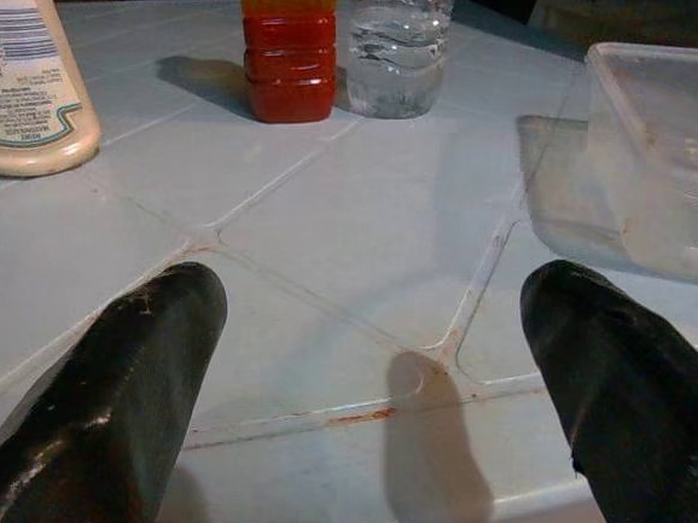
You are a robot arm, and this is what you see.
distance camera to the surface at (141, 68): 390 millimetres
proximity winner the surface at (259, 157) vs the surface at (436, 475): The surface at (436, 475)
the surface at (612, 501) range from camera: 72 millimetres
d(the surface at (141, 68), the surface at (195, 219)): 246 millimetres
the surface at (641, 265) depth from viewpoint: 194 millimetres
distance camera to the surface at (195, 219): 210 millimetres
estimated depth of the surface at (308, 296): 170 millimetres
